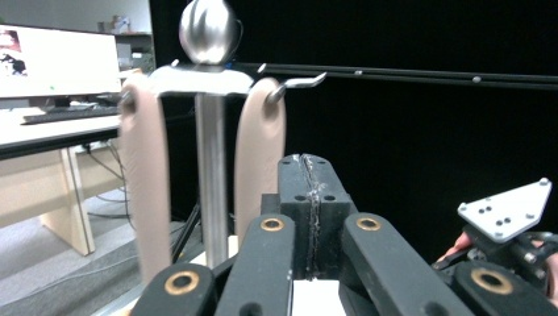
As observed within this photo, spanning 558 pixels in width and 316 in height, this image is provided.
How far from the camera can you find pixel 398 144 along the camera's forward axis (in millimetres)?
1045

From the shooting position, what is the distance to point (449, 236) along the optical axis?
1.027 metres

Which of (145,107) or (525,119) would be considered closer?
(145,107)

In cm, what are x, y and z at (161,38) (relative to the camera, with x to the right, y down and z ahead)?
(-49.9, -50.9, 121.0)

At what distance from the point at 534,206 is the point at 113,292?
1.538 m

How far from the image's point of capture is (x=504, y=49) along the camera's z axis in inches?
32.69

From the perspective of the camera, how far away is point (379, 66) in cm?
101.9

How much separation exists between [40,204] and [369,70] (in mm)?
1532

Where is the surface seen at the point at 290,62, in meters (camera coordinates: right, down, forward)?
(0.049, -0.401, 1.195)

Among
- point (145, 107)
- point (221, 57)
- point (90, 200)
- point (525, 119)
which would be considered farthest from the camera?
point (90, 200)

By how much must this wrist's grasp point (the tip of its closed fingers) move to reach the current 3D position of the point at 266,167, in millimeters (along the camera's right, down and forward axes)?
(-15, -3, 16)

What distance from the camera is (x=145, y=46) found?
442.6 centimetres

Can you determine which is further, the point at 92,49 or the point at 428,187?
the point at 92,49

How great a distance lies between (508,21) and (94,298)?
72.85 inches

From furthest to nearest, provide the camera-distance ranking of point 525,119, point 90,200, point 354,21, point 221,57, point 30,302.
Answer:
point 90,200
point 30,302
point 354,21
point 525,119
point 221,57

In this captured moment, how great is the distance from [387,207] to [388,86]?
464 mm

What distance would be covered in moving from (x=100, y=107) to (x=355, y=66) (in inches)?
55.39

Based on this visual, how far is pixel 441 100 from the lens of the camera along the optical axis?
938 millimetres

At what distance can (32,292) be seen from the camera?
1275 millimetres

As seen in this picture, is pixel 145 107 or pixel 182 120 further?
pixel 182 120

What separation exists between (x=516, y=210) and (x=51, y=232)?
7.082ft

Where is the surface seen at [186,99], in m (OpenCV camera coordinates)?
(-0.439, -0.281, 1.359)

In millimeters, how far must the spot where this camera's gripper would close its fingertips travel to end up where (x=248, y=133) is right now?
33

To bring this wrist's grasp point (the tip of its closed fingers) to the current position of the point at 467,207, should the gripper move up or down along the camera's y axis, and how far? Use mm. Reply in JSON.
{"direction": "down", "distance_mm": 39}

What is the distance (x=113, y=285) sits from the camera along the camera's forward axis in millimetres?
1334

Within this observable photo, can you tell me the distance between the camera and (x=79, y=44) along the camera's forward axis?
150.2cm

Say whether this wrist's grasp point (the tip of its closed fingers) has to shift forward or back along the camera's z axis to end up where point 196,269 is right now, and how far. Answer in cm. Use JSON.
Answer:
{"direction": "back", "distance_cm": 5.6}
